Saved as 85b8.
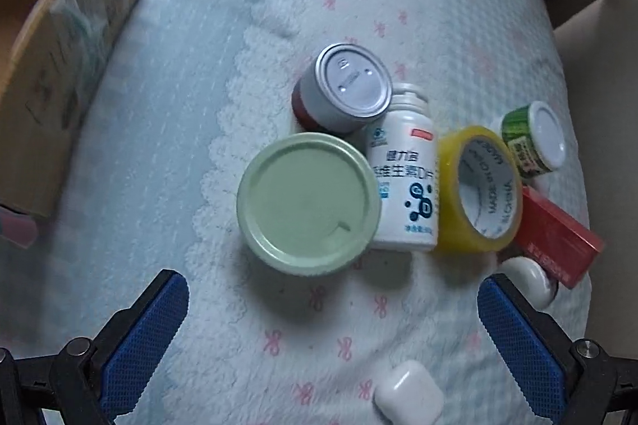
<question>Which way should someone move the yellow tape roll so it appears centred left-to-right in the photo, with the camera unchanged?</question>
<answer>left</answer>
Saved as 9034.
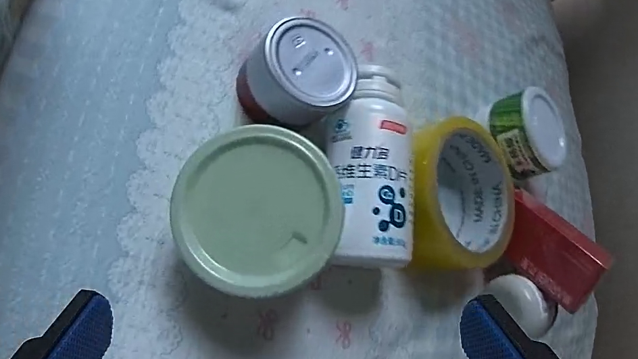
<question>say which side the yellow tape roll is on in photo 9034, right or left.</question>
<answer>right</answer>
